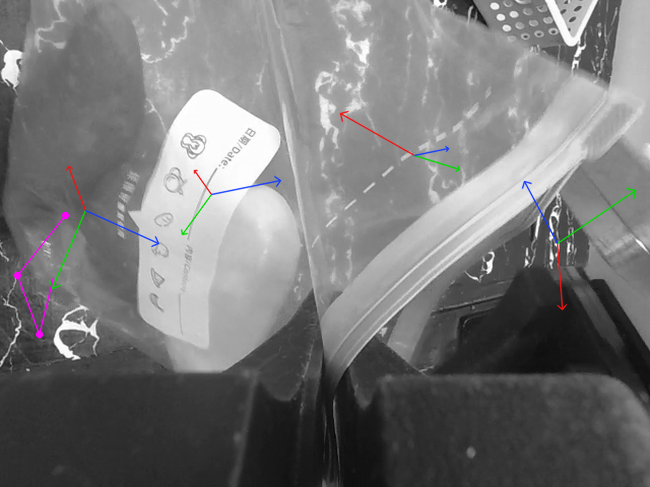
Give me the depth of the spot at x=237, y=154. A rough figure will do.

The camera is 8 inches from the spot at x=237, y=154.

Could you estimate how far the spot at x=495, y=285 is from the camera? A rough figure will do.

About 22 inches from the camera.

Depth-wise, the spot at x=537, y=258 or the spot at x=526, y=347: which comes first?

The spot at x=526, y=347 is the nearer one.

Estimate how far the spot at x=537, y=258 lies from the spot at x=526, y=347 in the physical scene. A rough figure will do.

20 inches

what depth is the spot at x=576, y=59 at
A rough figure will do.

Estimated at 23 inches.

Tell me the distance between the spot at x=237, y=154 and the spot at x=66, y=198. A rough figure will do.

Around 5 inches, point to point.

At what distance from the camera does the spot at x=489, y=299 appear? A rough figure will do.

Somewhere near 22 inches.

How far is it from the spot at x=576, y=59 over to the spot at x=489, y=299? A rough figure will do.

It comes to 14 inches.

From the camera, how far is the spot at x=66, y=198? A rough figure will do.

Its depth is about 10 inches.

